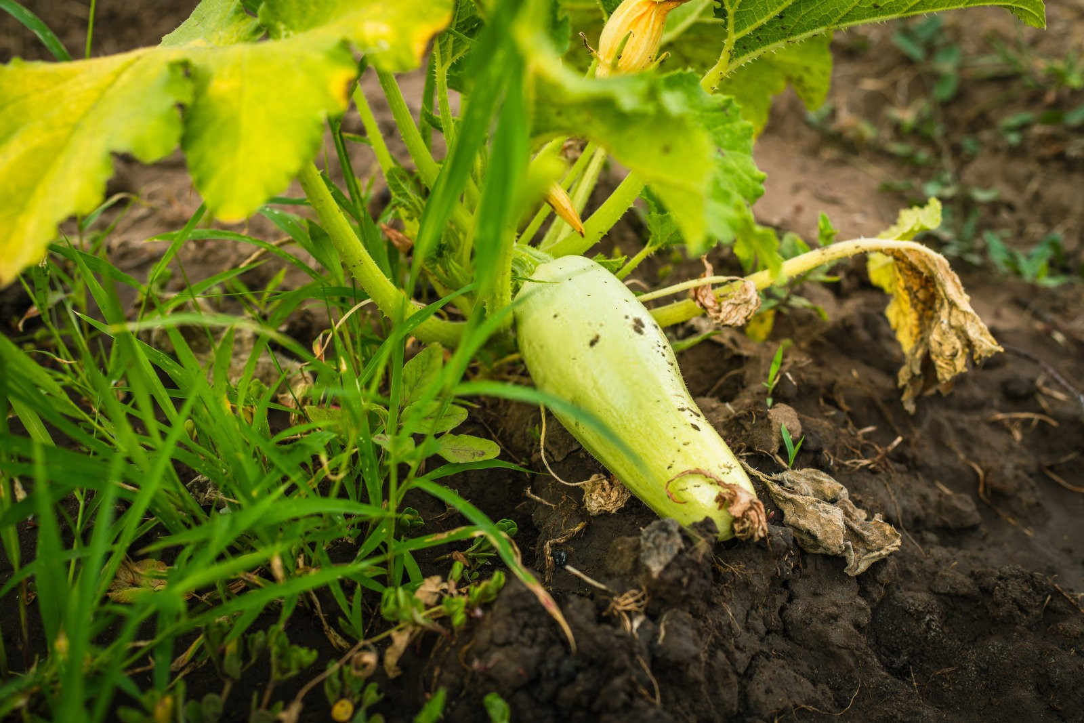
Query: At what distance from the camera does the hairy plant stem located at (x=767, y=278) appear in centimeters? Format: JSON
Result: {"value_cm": 63.1}
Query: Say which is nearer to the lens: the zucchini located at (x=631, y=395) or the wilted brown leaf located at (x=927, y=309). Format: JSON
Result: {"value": "zucchini"}
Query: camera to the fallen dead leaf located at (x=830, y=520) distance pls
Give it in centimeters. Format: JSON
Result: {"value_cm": 55.6}
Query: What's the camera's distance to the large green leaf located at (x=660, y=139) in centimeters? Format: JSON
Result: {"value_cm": 45.8}
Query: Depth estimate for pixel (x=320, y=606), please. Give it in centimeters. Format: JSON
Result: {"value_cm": 51.7}
